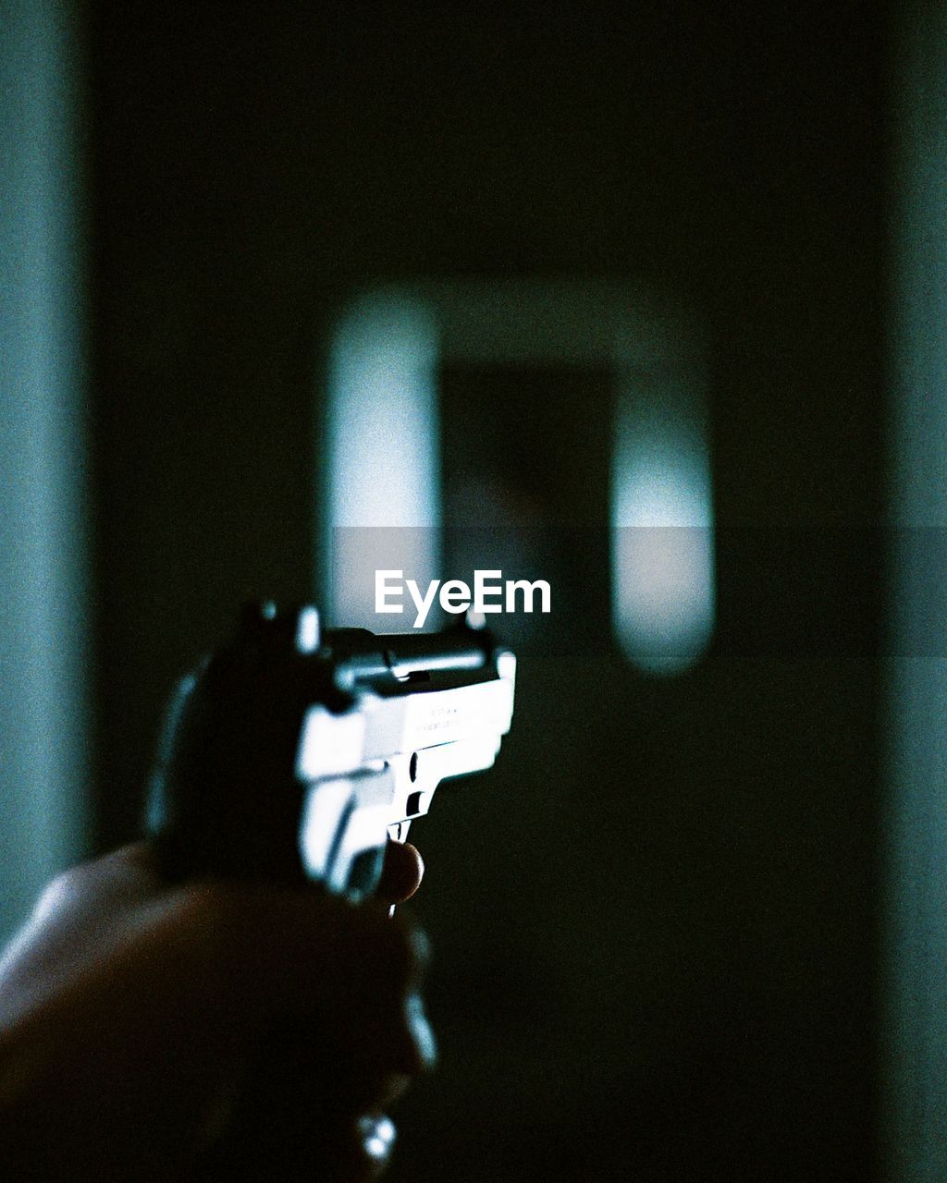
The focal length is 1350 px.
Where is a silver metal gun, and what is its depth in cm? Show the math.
Position in the image: (321, 746)
Endpoints: (147, 823), (512, 660)
Size in pixels = √((512 - 147)² + (823 - 660)²) = 400 px
Actual size ≈ 13.0 cm
Distance = focal length × actual size / size in pixels = 1350 × 13.0 / 400 = 43.9 cm
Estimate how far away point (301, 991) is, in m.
0.413
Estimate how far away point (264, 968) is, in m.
0.412
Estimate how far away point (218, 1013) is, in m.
0.412
